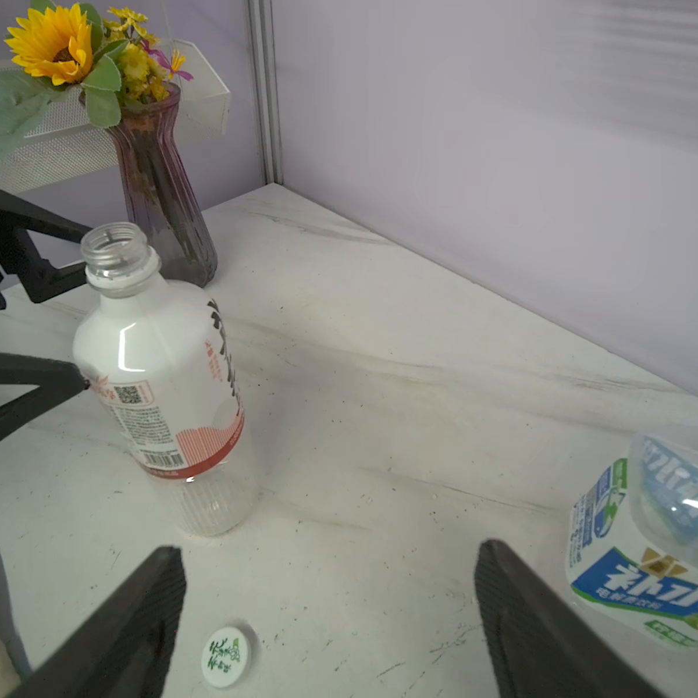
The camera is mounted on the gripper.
After mirroring the image top-to-bottom, on which side of the gripper, left or right, would the white-wrapped bottle at (x=152, y=355) sit? -> left
If the photo were rotated 360 degrees, which side would the small round white plastic cap at (x=225, y=658) end up on, left or right? -> left
